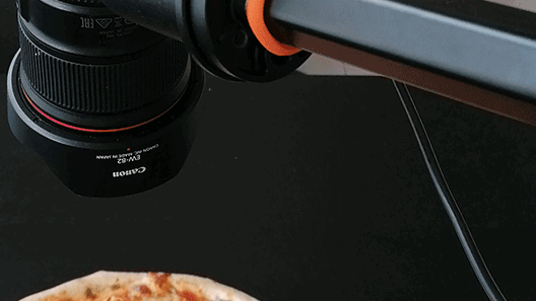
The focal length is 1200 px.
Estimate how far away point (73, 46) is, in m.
0.555
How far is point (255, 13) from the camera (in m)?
0.404
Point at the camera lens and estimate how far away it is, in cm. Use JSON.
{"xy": [97, 86], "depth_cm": 56.3}
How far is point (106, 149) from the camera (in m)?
0.576
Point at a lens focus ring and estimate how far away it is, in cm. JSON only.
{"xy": [104, 84], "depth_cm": 56.3}
